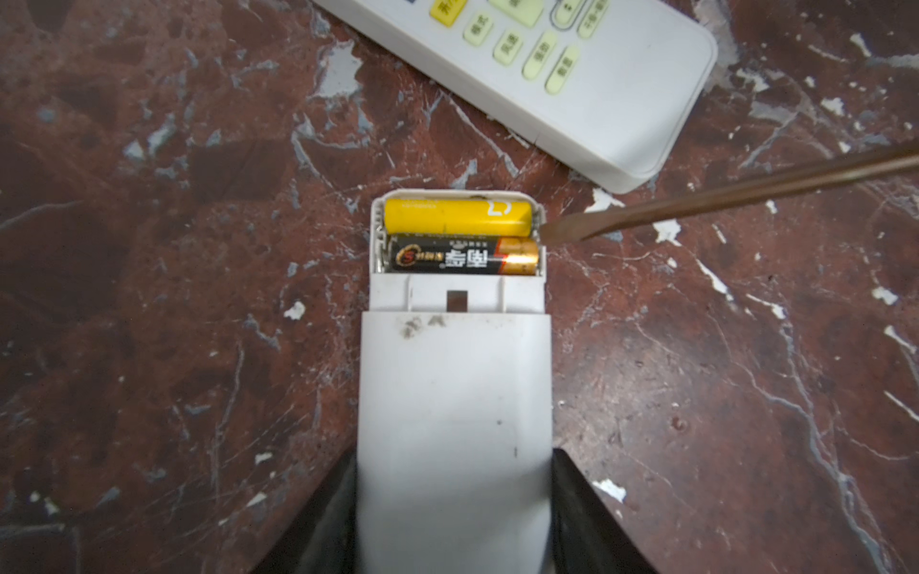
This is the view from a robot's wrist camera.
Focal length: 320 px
Input: Robot, how far are your fingertips from the yellow battery at [409, 216] (m)?
Output: about 0.071 m
Input: Robot, how far are your fingertips from the black-and-gold battery at [419, 254] (m)?
Output: about 0.060 m
Input: Robot, how far are your fingertips from the white remote control at [588, 74] (m)?
Output: about 0.118 m
